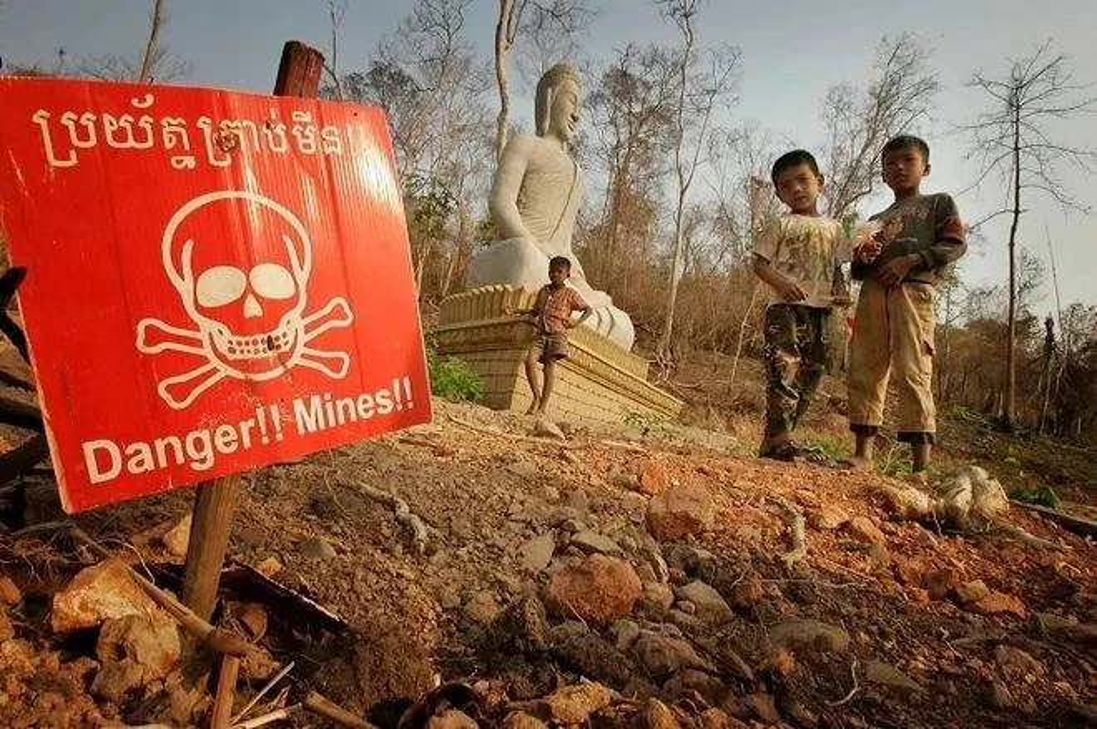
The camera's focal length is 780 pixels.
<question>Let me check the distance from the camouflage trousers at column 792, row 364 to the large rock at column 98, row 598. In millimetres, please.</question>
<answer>~2521 mm.</answer>
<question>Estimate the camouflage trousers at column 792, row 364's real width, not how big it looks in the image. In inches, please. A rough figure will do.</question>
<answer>~9 in.</answer>
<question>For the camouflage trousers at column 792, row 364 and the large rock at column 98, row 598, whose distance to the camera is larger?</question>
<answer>The camouflage trousers.</answer>
